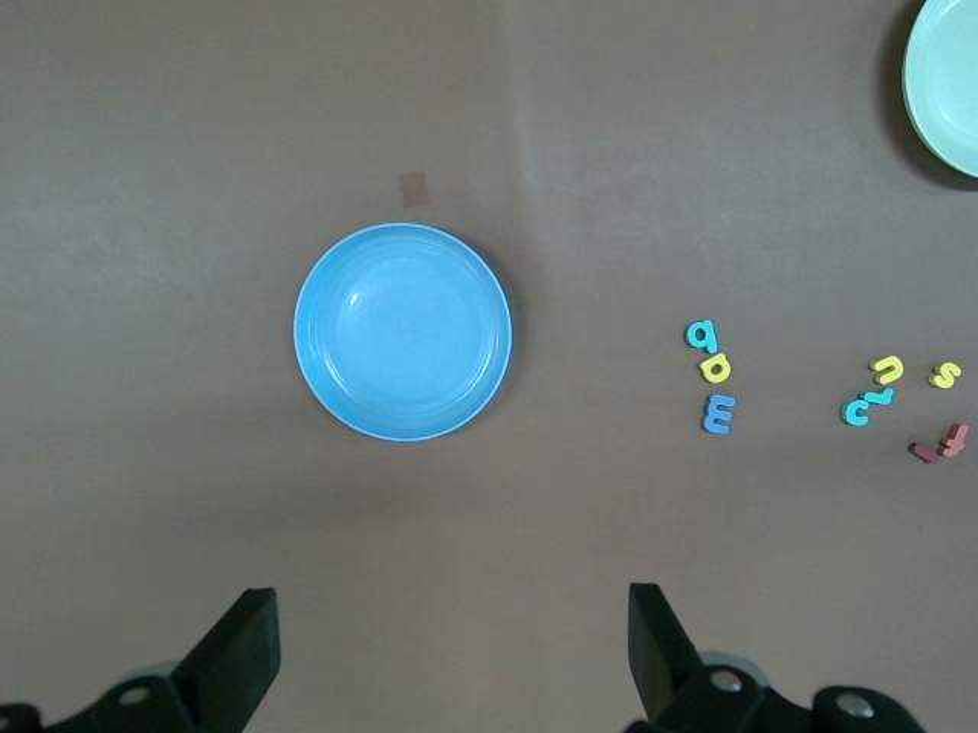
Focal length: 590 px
Prompt: Operator here: in the gripper camera, should I jog up or down to aim at the blue plate @ (402,312)?
Response: up

Prompt: Would the hand remain short of the blue plate @ (402,312) following a 50 centimeters forward move along its axis? Answer yes or no.
Response: no

Prompt: Right or left: which way to slide the gripper toward the blue plate @ (402,312)?
Response: left

